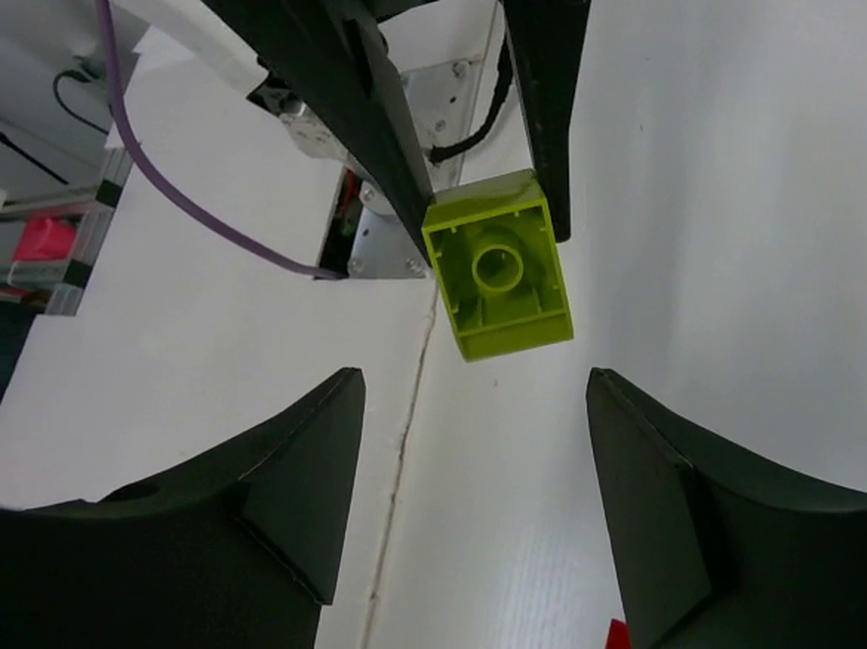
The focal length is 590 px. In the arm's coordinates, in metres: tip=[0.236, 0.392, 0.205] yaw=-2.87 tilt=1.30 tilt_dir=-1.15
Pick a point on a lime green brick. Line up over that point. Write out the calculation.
Lime green brick: pixel (489, 230)
Where the gripper would land: (656, 475)
Gap right in the picture ≈ 0.009 m, after correcting for the viewing angle (in raw pixels, the point is left of the landing spot)
Gap up in the picture ≈ 0.038 m
Picture right, in the arm's axes = (cos(yaw), sin(yaw)) = (cos(-2.87), sin(-2.87)) = (-0.963, -0.268)
Picture up, in the arm's axes = (-sin(yaw), cos(yaw)) = (0.268, -0.963)
Move = gap right × picture right + gap up × picture up = 0.009 × (-0.963, -0.268) + 0.038 × (0.268, -0.963) = (0.002, -0.039) m
Goal = tip + move = (0.236, 0.392) + (0.002, -0.039) = (0.238, 0.353) m
Distance to move = √(0.002² + (-0.039)²) = 0.039 m
Lined up before moving (within 0.02 m)? 0.039 ≥ 0.02, so no
